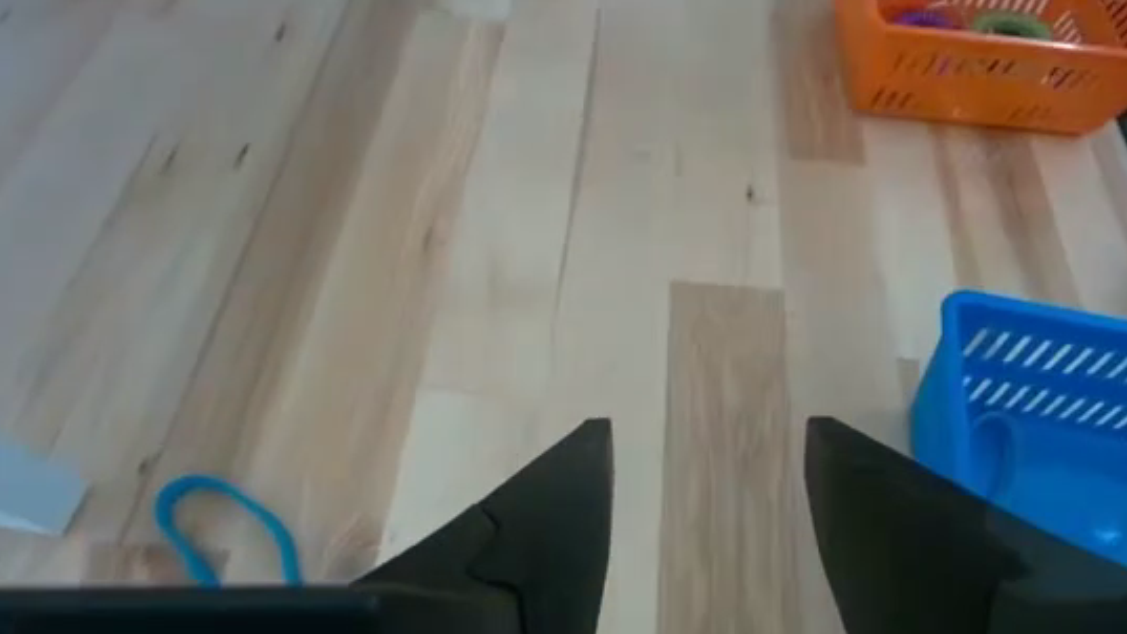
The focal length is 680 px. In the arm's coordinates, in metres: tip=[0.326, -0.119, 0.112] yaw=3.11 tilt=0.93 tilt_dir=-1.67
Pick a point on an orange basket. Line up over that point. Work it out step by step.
Orange basket: pixel (928, 74)
Where the gripper would land: (650, 600)
Error right in the picture ~ 0.119 m
Error up in the picture ~ 0.216 m
Picture right, in the arm's axes = (cos(yaw), sin(yaw)) = (cos(3.11), sin(3.11)) = (-1.000, 0.032)
Picture up, in the arm's axes = (-sin(yaw), cos(yaw)) = (-0.032, -1.000)
Move = error right * picture right + error up * picture up = 0.119 * (-1.000, 0.032) + 0.216 * (-0.032, -1.000) = (-0.126, -0.212) m
New position = tip + move = (0.326, -0.119) + (-0.126, -0.212) = (0.200, -0.331) m
Distance to move = sqrt((-0.126)**2 + (-0.212)**2) = 0.247 m
Lined up before moving (within 0.02 m)? 0.247 >= 0.02, so no
